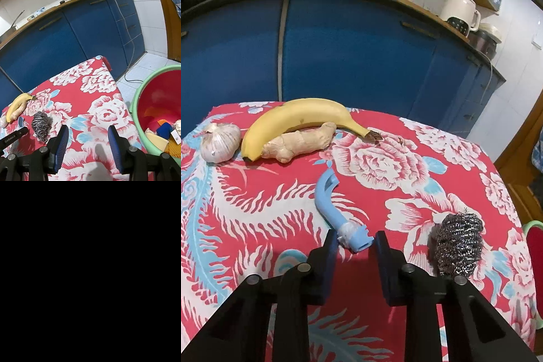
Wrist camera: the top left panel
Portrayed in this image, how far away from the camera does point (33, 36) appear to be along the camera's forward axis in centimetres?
50.1

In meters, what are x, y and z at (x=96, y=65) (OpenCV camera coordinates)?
(0.020, -0.082, 0.358)

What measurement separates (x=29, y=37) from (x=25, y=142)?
0.52 m

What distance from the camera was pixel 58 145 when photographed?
3.21 inches

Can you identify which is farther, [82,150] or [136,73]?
[136,73]

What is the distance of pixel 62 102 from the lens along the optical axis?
0.972 ft

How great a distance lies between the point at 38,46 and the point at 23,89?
0.865 feet

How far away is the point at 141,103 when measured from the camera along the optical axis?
259mm

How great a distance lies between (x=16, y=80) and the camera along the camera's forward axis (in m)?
0.53

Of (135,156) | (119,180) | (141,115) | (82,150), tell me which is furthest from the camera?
(141,115)

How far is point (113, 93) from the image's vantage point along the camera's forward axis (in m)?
0.24

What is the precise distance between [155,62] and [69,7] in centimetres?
98.6

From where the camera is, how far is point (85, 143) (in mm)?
188

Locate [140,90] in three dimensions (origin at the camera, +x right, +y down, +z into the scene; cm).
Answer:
(11.9, -0.2, 24.8)

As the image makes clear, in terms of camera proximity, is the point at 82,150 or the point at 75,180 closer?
the point at 75,180

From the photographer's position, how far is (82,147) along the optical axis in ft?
0.61

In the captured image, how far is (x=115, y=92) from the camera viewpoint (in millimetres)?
245

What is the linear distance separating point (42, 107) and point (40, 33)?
1.437 ft

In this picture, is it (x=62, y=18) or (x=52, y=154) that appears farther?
(x=62, y=18)

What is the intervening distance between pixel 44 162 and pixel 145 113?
0.34 m

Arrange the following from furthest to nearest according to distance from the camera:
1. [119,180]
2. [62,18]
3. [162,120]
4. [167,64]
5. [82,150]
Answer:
[167,64], [62,18], [162,120], [82,150], [119,180]

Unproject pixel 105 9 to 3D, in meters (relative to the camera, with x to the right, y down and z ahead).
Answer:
(0.117, -0.617, 0.686)

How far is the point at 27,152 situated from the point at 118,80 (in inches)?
38.85
